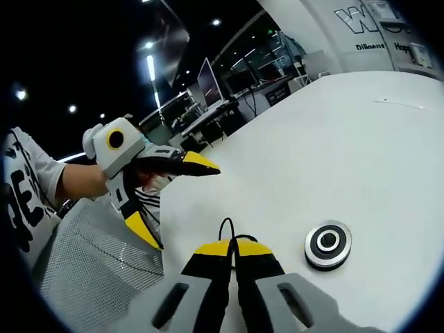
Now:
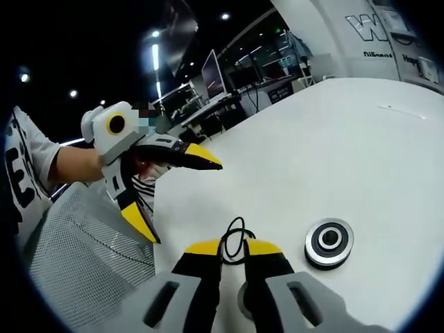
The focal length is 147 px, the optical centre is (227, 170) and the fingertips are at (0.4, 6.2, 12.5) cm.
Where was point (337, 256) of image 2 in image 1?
[335, 257]
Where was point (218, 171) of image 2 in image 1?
[217, 176]
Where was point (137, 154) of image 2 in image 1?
[138, 166]
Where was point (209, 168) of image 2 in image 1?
[207, 173]
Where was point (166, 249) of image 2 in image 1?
[172, 255]
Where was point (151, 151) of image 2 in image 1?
[151, 163]
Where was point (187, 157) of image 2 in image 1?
[185, 165]
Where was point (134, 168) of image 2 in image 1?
[138, 180]
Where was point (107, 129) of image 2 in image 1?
[108, 145]
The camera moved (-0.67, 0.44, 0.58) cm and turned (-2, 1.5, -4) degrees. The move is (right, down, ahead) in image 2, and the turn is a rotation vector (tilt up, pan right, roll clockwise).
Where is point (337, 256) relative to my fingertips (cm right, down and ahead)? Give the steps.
In image 1: (335, 257)
Lens distortion: too large to triangulate
Depth by eye: about 6.9 cm
Right of the camera: about 7.8 cm
Down from the camera: about 6.1 cm
From the fingertips = (right, down, depth) - fingertips = (7.8, 6.1, 6.9) - (0.4, 6.2, 12.5) = (7.4, -0.1, -5.6) cm
Between the fingers? no
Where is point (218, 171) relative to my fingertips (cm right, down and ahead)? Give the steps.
In image 1: (217, 176)
Lens distortion: small
Corrected for the turn = (217, 176) rotated by (2, -1.5, 4) degrees = (213, 170)
Disparity in x = 213 - 218 = -5 px, too small to triangulate
Depth by eye: about 30.0 cm
Right of the camera = (x - centre x) * depth / focal length = (218 - 227) * 30.0 / 147 = -1.8 cm
Down from the camera = (y - centre y) * depth / focal length = (171 - 170) * 30.0 / 147 = 0.2 cm
From the fingertips = (right, down, depth) - fingertips = (-1.8, 0.2, 30.0) - (0.4, 6.2, 12.5) = (-2.2, -6.0, 17.5) cm
Between the fingers? no
